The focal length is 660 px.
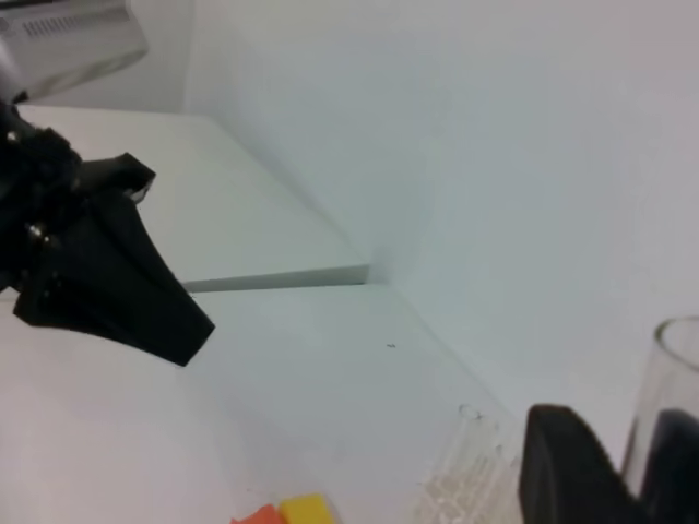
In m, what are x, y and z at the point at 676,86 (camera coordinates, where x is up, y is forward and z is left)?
(0.158, 0.542, -0.275)

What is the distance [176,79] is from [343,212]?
24.18 inches

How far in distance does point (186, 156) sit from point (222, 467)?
68.5 cm

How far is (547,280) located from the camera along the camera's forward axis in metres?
0.673

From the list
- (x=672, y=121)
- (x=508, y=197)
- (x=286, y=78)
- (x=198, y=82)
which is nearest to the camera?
(x=672, y=121)

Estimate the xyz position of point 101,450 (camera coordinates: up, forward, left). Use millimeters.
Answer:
(-140, 553, 195)

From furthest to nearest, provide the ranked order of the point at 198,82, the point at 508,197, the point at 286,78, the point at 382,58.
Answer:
the point at 198,82 > the point at 286,78 > the point at 382,58 > the point at 508,197

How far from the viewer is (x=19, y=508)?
48.8 cm

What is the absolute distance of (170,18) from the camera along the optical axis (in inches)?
51.69

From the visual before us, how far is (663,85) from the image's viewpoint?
21.75 inches

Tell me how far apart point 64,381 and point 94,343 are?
0.214ft

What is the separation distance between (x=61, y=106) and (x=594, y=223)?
1.051 m

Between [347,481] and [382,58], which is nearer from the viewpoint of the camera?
[347,481]

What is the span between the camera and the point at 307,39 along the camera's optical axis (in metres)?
1.029

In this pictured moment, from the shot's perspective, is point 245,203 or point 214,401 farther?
point 245,203

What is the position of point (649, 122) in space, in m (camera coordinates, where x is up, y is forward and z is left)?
(0.134, 0.567, -0.263)

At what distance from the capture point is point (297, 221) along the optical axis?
1.029m

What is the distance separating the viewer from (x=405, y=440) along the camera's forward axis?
2.151ft

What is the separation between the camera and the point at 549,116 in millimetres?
652

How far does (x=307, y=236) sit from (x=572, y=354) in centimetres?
46.1

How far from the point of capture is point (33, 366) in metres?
0.619

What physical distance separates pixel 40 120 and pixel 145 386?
0.680 meters

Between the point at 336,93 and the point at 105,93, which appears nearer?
the point at 336,93
